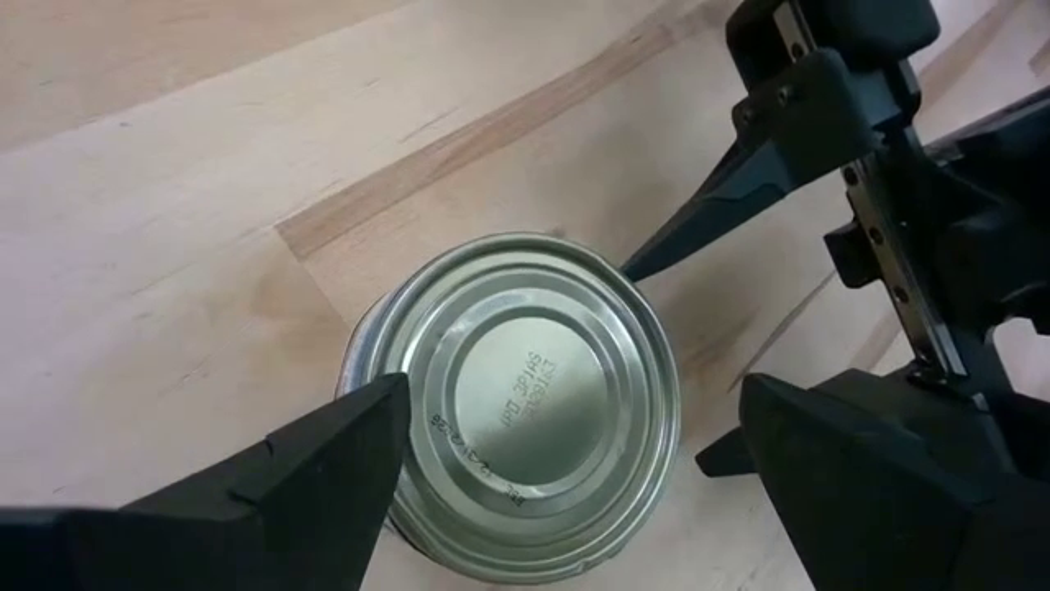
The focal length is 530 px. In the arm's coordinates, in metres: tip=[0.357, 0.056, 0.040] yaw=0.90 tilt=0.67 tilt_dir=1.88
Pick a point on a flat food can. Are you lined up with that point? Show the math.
Flat food can: at (525, 394)
Where the gripper would land if lowered vertically: (545, 394)
Offset right in the image ≈ -0.005 m
Offset up in the image ≈ 0.000 m
Image right, in the arm's axes = (cos(yaw), sin(yaw)) = (cos(0.90), sin(0.90)) = (0.622, 0.783)
Image up, in the arm's axes = (-sin(yaw), cos(yaw)) = (-0.783, 0.622)
Move = offset right × image right + offset up × image up = -0.005 × (0.622, 0.783) + 0.000 × (-0.783, 0.622) = (-0.003, -0.004) m
Target = tip + move = (0.357, 0.056) + (-0.003, -0.004) = (0.354, 0.052) m
Distance to move = √((-0.003)² + (-0.004)²) = 0.005 m
Lined up (within 0.02 m)? 0.005 < 0.02, so yes
